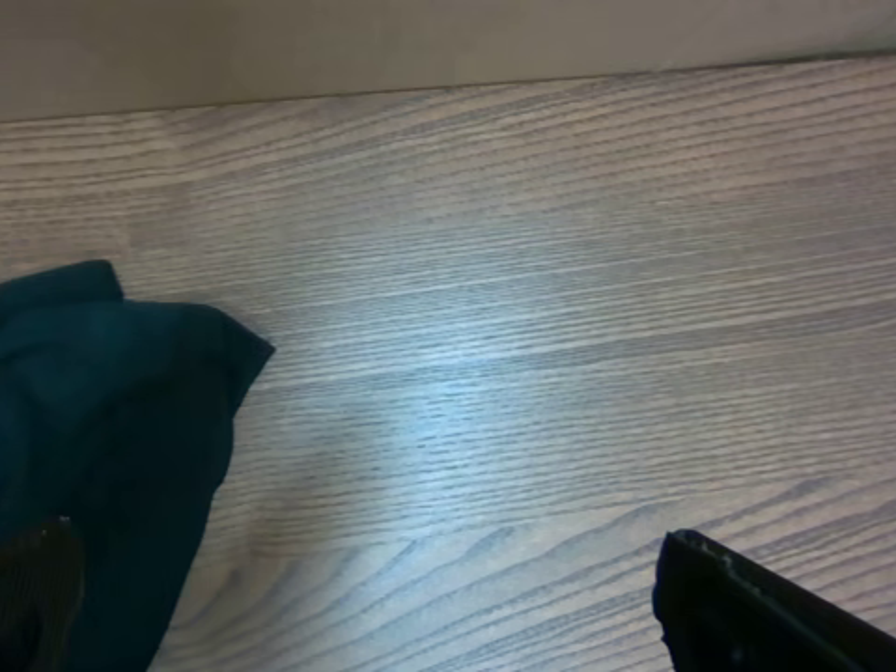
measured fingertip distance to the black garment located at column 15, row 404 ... 27.1 centimeters.
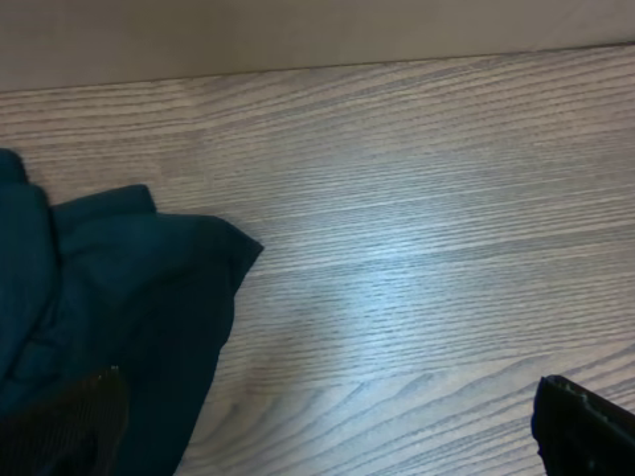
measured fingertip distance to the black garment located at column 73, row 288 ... 27.4 centimeters.
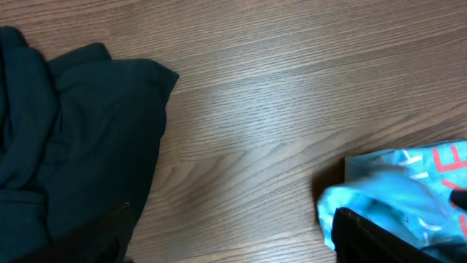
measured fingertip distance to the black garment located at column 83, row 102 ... 26.6 centimeters.
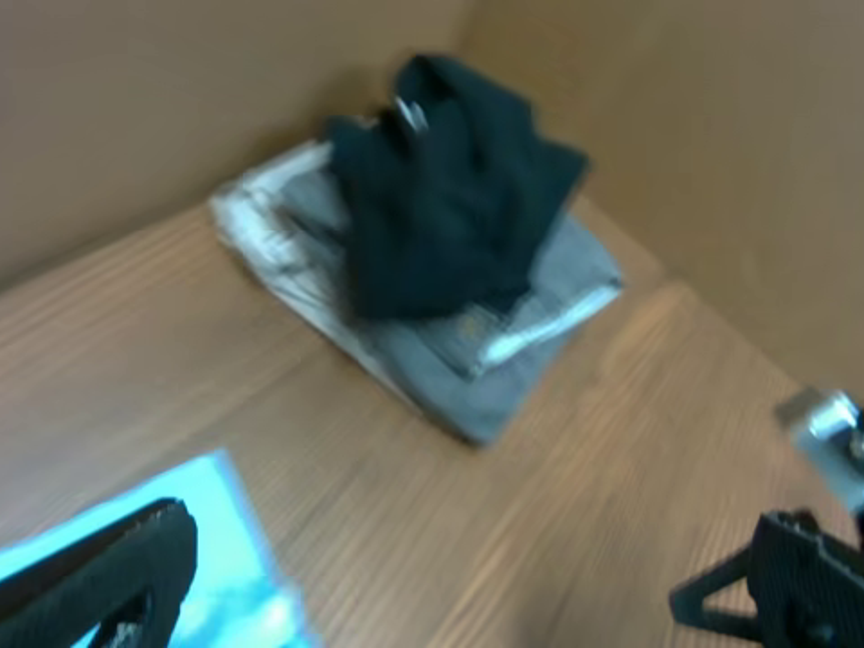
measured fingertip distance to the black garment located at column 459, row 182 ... 39.3 centimeters.
